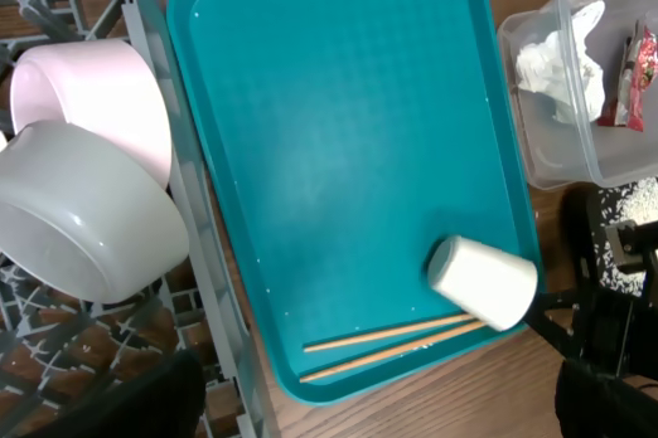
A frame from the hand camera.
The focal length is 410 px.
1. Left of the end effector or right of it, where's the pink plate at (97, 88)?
Left
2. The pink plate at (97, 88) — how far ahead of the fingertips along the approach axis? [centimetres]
17.1 centimetres
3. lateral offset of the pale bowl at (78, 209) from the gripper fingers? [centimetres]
Left: 15.5 centimetres
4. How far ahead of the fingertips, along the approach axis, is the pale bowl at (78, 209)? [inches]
4.7 inches
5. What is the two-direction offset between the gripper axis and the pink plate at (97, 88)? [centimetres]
Left: 16.2 centimetres, up: 4.2 centimetres
